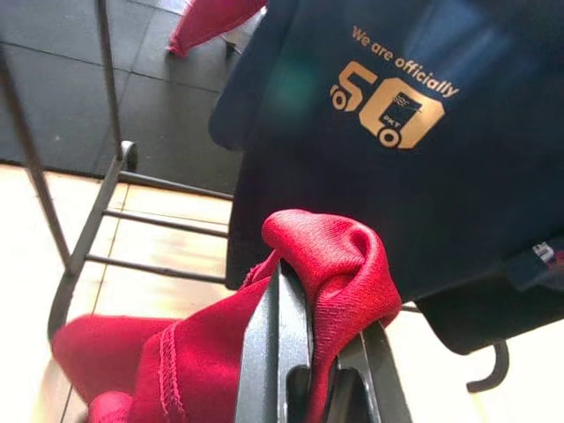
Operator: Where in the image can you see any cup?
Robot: This photo doesn't show any cup.
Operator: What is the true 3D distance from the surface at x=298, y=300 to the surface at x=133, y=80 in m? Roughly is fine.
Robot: 1.28 metres
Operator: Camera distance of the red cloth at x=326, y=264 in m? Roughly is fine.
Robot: 0.08 metres
